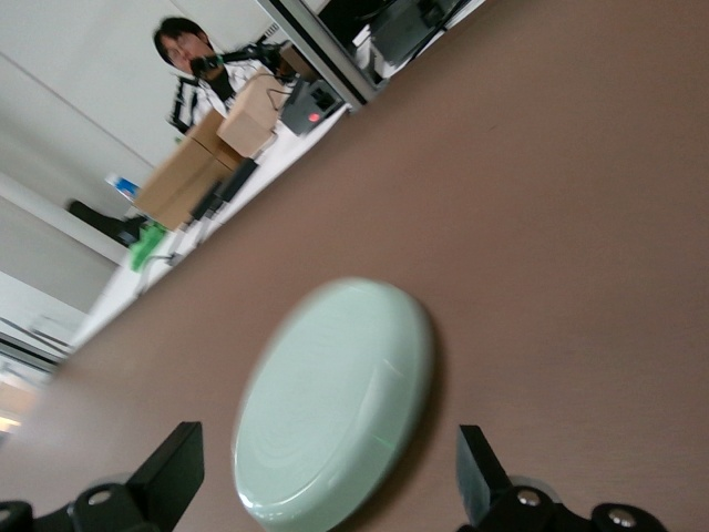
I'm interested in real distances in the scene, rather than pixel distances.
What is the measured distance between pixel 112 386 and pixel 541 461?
73.0 cm

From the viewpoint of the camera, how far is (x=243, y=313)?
50.6 centimetres

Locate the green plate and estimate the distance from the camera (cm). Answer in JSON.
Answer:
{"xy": [331, 406], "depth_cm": 25.7}

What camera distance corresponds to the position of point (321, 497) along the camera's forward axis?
0.23 metres

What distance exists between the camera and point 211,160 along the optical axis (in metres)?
1.05

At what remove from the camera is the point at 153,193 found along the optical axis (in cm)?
108.3

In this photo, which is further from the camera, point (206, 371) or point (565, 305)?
point (206, 371)

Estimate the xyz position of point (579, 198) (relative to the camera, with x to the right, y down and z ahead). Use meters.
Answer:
(0.132, -0.043, 0.253)

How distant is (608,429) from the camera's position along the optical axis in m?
0.17

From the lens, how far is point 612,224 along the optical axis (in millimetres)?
229

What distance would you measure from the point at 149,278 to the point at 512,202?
956 mm

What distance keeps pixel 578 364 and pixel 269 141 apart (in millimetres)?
951

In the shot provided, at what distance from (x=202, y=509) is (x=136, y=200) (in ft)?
3.10

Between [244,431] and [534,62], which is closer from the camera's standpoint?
[244,431]

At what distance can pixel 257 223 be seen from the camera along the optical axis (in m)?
0.66

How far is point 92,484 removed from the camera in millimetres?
527

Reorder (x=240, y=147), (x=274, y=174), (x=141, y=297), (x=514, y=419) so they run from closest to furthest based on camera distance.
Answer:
(x=514, y=419) < (x=274, y=174) < (x=141, y=297) < (x=240, y=147)

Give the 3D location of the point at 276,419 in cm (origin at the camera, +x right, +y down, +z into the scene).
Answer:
(-5.6, 10.2, 29.5)
